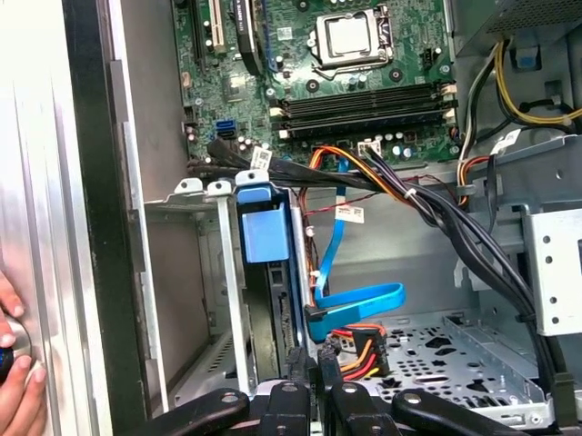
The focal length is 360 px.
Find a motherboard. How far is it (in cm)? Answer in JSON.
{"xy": [287, 77], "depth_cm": 32.3}
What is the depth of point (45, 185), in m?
0.360
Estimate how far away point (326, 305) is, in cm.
24.3
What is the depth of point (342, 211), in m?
0.281
